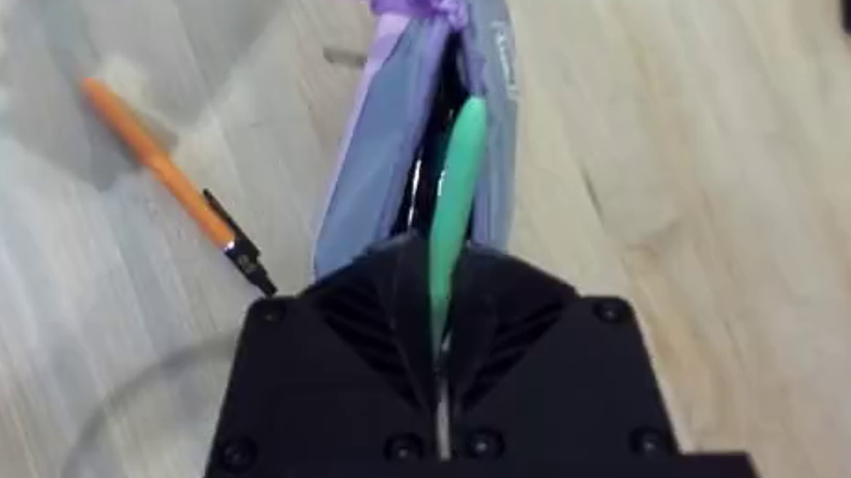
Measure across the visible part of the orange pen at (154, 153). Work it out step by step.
Actual span ≈ 14.3 cm
Edge pixels: (88, 80), (274, 287)
Span in the image = √((274 − 88)² + (287 − 80)²) = 278 px
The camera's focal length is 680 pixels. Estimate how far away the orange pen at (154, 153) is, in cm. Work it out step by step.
Depth = focal length × actual span / span in the image = 680 × 14.3 / 278 = 35.0 cm
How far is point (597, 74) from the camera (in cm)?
40.0
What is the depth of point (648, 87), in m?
0.404
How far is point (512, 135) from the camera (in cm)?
31.7
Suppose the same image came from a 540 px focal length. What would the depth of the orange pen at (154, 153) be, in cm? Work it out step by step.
Depth = focal length × actual span / span in the image = 540 × 14.3 / 278 = 27.8 cm
